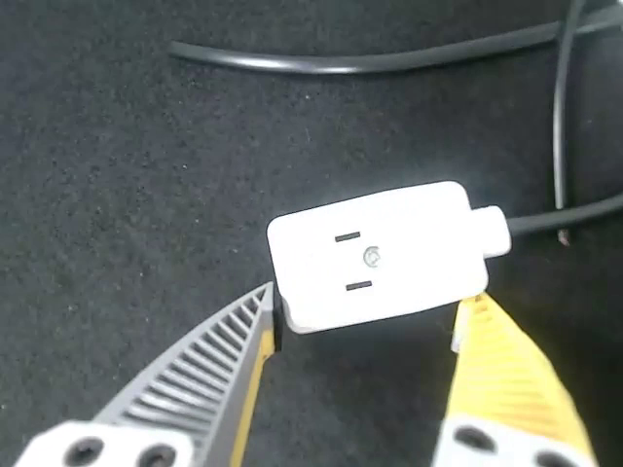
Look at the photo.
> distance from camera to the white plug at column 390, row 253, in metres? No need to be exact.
0.12 metres.
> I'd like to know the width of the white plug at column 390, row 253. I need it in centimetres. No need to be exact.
It measures about 3 centimetres.
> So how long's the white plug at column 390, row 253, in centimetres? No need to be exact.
It measures roughly 6 centimetres.
